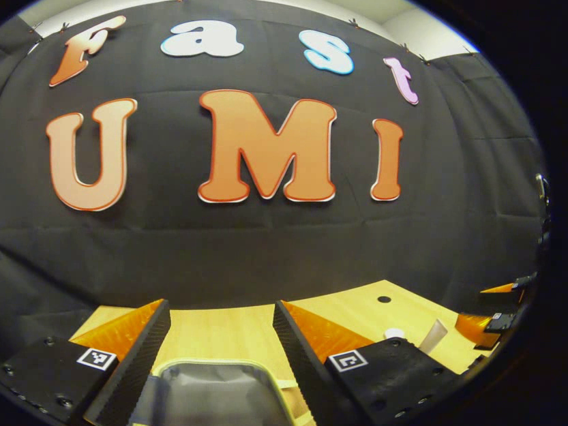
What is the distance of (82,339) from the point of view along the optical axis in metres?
0.05

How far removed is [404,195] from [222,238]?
675mm

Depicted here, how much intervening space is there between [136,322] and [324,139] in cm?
57.8

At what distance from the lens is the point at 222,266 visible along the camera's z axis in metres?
0.55

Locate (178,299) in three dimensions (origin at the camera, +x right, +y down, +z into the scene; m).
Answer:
(-0.296, 0.298, 0.546)

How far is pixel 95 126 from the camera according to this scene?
33.7 cm

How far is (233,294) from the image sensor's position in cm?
59.4

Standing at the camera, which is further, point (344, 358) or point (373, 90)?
point (373, 90)

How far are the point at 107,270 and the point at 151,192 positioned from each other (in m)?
0.31

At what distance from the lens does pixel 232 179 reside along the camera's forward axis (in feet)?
1.60

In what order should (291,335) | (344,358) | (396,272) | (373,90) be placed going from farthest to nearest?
(396,272), (373,90), (291,335), (344,358)

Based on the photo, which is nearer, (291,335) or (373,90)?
(291,335)

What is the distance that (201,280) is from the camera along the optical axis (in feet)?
1.79

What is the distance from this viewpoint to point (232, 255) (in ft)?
1.81

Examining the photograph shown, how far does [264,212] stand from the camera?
1.800 ft

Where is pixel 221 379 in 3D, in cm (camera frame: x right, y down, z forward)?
(-8.7, 36.3, 28.9)

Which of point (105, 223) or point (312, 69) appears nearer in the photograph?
point (105, 223)

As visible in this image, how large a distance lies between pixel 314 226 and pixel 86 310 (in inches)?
33.41

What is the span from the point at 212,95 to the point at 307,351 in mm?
541

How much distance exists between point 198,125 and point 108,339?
490mm

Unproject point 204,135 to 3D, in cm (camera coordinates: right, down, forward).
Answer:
(-17.2, -20.2, 44.4)

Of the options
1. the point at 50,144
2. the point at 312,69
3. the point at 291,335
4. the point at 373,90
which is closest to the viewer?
the point at 291,335

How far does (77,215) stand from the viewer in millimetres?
373
